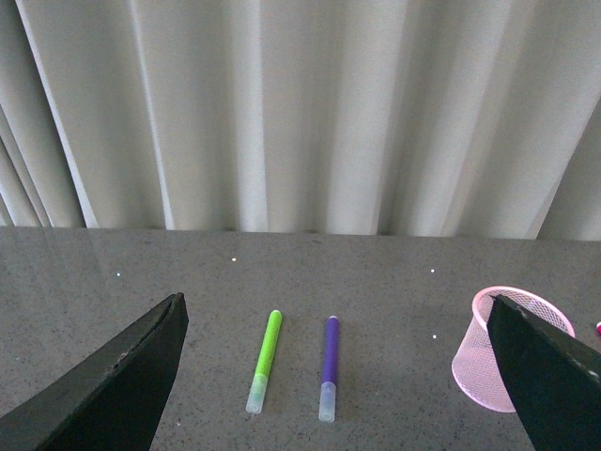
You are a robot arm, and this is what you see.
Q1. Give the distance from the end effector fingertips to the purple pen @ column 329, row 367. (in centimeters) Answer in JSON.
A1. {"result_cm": 33.0}

